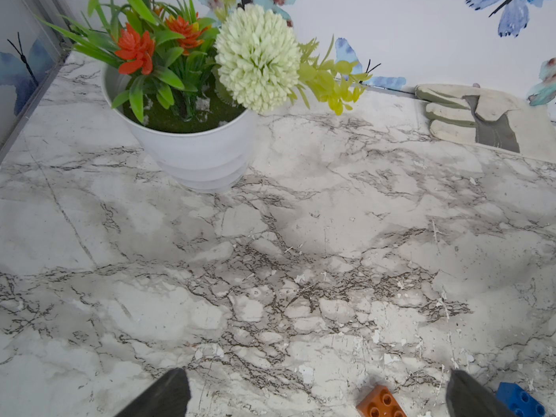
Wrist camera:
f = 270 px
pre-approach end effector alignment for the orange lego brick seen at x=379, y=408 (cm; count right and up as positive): 6, -16
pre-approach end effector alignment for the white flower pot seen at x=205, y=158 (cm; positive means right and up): -10, 3
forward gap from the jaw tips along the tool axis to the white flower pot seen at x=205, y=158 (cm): 18
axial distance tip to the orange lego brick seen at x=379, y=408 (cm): 8
